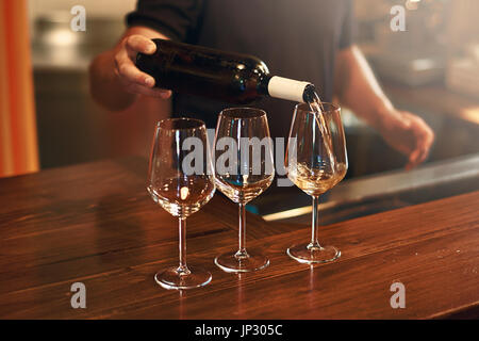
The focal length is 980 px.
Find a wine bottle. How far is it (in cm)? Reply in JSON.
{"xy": [217, 74], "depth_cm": 151.3}
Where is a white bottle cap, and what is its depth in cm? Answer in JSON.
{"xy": [286, 88], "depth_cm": 138.3}
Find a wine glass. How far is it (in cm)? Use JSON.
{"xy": [181, 187], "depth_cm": 130.2}
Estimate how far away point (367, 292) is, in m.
1.29
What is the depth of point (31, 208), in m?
1.59
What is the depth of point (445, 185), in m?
1.77
